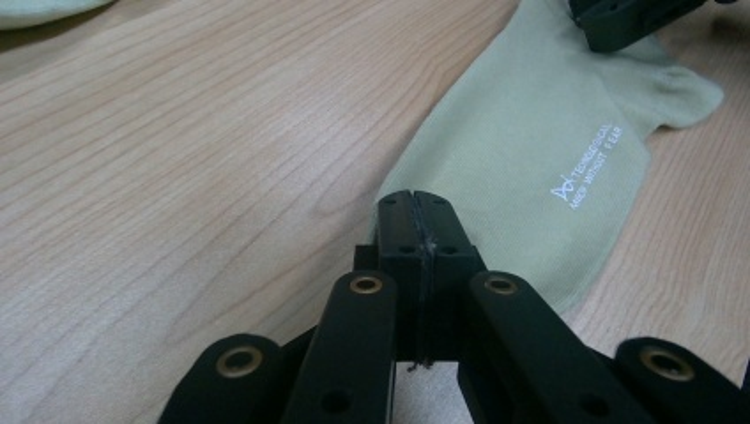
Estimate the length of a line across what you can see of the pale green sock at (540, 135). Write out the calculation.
Physical size ≈ 7.6 cm
Endpoints: (461, 79), (633, 200)
Size in the image = √((633 − 461)² + (200 − 79)²) = 210 px
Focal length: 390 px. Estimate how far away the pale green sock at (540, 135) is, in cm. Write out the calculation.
Depth = focal length × physical size / size in the image = 390 × 7.6 / 210 = 14.1 cm
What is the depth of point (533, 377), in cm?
5.0
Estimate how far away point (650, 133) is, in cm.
15.4
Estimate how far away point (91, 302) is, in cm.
9.3
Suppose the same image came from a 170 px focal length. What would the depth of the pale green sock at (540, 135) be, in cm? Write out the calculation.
Depth = focal length × physical size / size in the image = 170 × 7.6 / 210 = 6.2 cm
